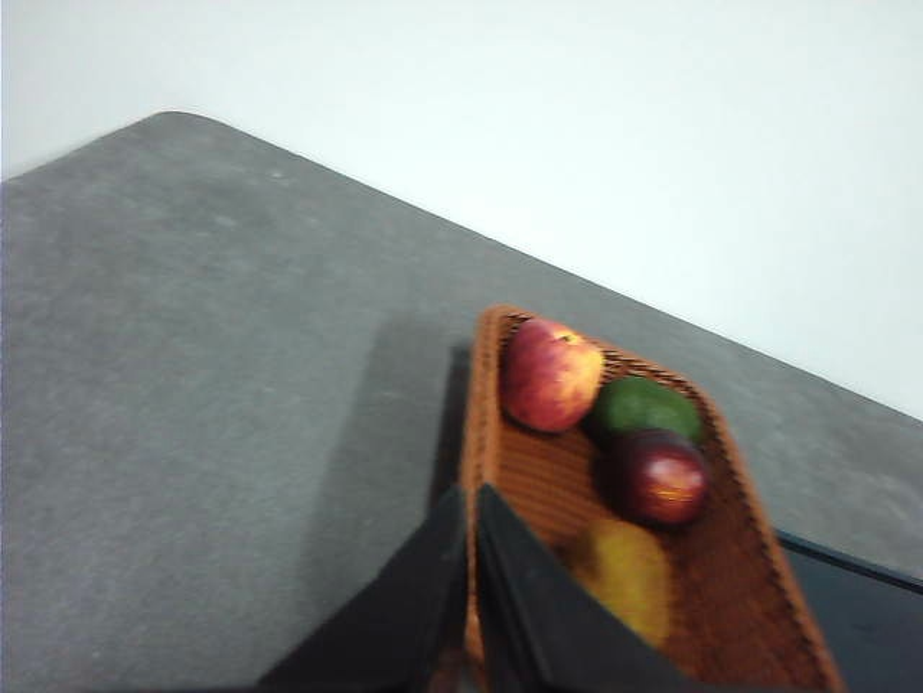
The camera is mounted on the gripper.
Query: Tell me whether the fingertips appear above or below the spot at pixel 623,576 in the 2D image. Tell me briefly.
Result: The fingertips appear above the spot at pixel 623,576 in the 2D image.
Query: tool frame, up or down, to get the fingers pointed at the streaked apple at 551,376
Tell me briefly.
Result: The gripper should go down.
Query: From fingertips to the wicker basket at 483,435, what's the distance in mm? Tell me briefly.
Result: Roughly 228 millimeters.
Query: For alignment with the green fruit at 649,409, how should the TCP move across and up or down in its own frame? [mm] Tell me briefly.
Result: It's 121 millimeters right and 128 millimeters down.
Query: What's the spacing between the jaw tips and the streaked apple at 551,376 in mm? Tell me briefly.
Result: That's about 305 millimeters.
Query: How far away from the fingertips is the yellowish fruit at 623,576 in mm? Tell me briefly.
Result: I'd put it at 213 millimeters.
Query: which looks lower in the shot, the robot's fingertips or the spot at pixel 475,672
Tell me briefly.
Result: In the shot, the spot at pixel 475,672 appears lower than the robot's fingertips.
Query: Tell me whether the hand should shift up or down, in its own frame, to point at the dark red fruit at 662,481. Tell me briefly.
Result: Shift down.
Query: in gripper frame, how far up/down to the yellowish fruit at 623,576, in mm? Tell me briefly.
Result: The gripper should go 138 millimeters down.
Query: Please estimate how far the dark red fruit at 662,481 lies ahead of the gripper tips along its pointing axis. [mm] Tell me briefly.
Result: 236 millimeters.
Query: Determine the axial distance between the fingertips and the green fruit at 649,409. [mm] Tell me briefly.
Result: About 304 millimeters along the axis.
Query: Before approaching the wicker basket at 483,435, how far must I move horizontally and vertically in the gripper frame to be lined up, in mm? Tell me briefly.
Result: You'd move 5 millimeters right and 96 millimeters down.
